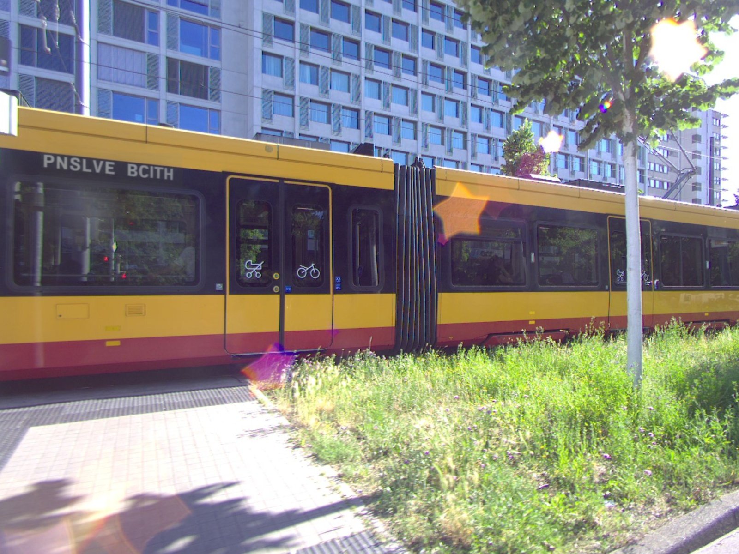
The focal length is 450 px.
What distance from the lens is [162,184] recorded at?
5.87 m

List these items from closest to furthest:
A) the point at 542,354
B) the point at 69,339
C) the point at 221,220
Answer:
the point at 69,339 → the point at 221,220 → the point at 542,354

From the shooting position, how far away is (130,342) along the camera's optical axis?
18.8 ft

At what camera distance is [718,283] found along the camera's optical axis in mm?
11552

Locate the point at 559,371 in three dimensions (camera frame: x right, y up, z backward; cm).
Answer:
(292, -140, -689)

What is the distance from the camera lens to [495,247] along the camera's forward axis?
8291 mm

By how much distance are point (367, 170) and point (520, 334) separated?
162 inches

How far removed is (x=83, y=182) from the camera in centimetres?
556

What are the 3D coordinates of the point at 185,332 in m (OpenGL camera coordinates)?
(-2.38, -0.69, -5.99)

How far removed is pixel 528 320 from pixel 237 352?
17.5 feet

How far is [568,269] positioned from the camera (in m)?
9.15

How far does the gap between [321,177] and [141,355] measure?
3350mm

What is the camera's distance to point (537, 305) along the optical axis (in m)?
8.65

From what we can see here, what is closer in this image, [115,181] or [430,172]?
[115,181]

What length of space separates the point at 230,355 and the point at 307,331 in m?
1.11

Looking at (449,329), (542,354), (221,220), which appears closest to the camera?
(221,220)

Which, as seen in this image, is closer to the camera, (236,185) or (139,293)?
(139,293)

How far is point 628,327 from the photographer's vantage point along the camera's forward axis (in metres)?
4.80

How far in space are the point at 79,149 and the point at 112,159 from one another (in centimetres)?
35

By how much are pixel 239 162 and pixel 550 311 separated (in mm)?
6298

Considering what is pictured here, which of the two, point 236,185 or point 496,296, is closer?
point 236,185

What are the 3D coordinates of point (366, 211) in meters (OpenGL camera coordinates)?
(-0.04, 1.01, -7.25)

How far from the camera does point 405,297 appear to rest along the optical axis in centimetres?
735
